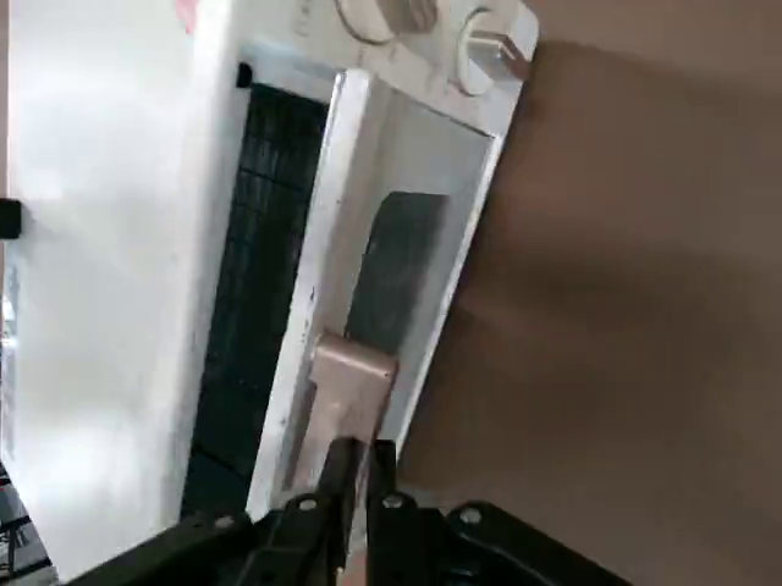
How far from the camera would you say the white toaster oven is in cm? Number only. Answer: 23.4
